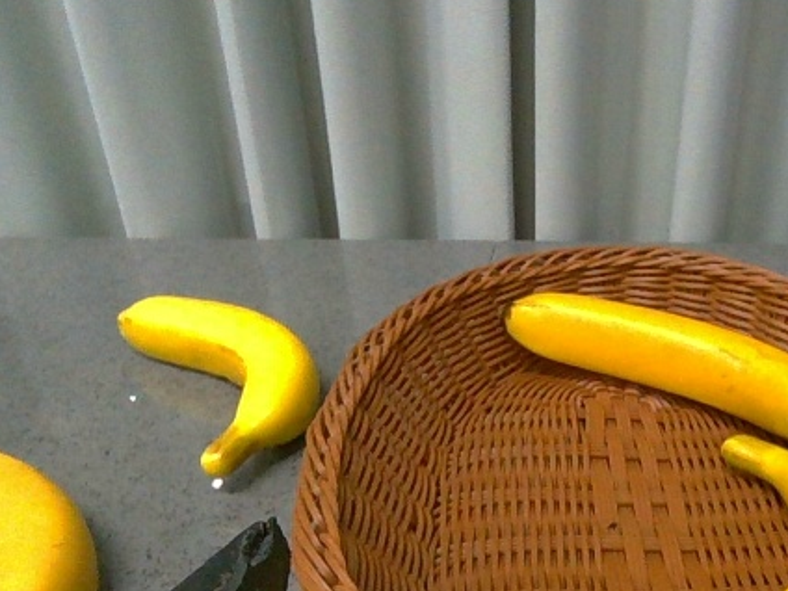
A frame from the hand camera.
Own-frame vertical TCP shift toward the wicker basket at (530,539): down
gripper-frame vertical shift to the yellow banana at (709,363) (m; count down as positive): 0.114
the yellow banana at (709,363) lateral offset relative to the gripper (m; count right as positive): 0.094
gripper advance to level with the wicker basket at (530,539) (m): 0.158
